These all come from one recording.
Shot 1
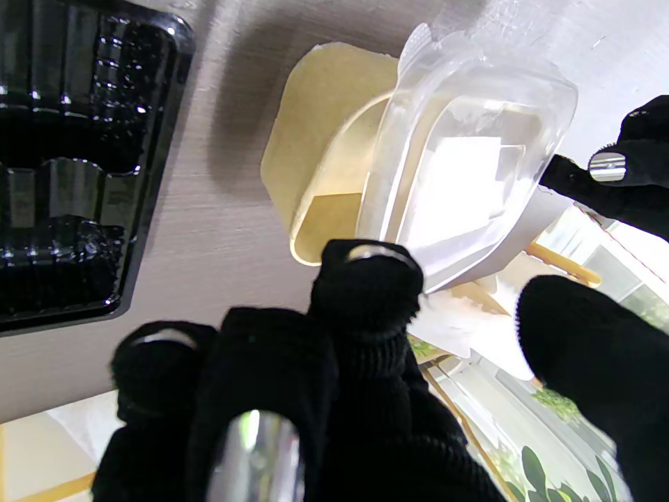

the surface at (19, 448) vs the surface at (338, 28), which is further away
surface at (19, 448)
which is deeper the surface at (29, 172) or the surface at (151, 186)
surface at (151, 186)
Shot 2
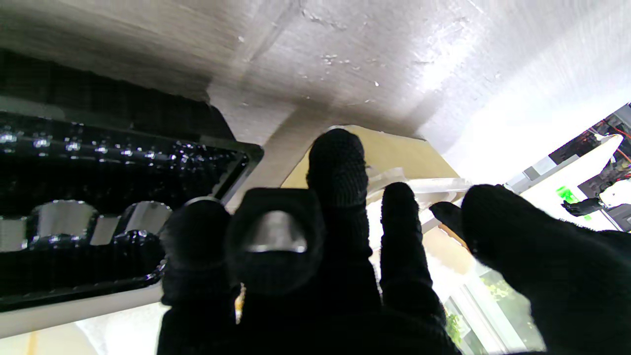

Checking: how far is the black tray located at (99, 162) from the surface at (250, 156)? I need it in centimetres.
7.3
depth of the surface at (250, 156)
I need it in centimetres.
11.4
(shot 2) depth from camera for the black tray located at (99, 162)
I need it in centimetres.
12.4
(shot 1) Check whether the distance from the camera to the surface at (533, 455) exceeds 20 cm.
yes
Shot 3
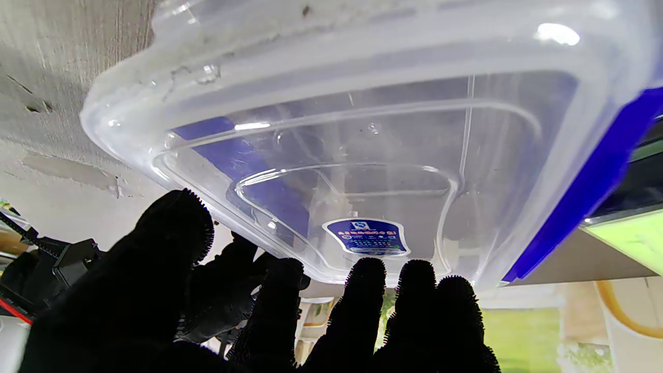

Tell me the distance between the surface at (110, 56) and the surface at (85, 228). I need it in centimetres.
49.0
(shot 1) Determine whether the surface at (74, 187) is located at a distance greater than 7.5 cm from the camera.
yes
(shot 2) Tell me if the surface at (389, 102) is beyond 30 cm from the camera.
no
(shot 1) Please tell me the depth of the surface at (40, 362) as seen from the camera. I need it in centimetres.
24.9
